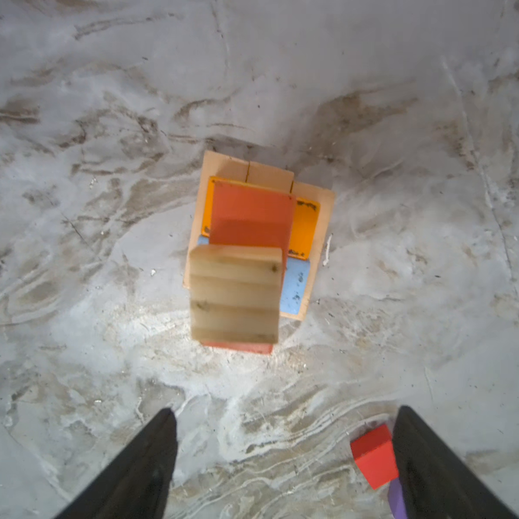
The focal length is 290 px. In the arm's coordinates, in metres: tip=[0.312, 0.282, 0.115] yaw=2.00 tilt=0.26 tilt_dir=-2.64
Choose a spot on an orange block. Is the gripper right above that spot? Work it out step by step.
Orange block: pixel (374, 456)
Where the gripper would land: (285, 318)
Offset right in the picture ~ 0.062 m
Offset up in the picture ~ -0.100 m
Picture right, in the arm's axes = (cos(yaw), sin(yaw)) = (cos(2.00), sin(2.00)) = (-0.416, 0.909)
Picture up, in the arm's axes = (-sin(yaw), cos(yaw)) = (-0.909, -0.416)
Move = offset right * picture right + offset up * picture up = 0.062 * (-0.416, 0.909) + (-0.100) * (-0.909, -0.416) = (0.065, 0.098) m
Target = tip + move = (0.312, 0.282) + (0.065, 0.098) = (0.377, 0.380) m
Length of the move = sqrt(0.065**2 + 0.098**2) = 0.118 m
Lined up (within 0.02 m)? 0.118 >= 0.02, so no
